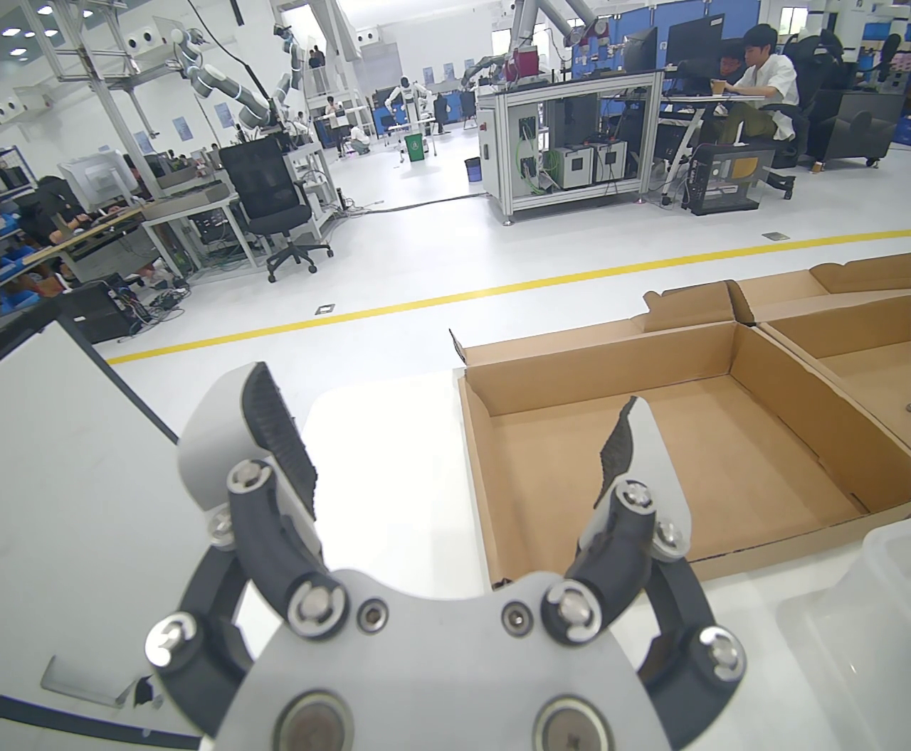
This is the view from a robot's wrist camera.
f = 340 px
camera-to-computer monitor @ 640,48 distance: 2495 millimeters
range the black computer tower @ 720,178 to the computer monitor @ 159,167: 5306 millimeters
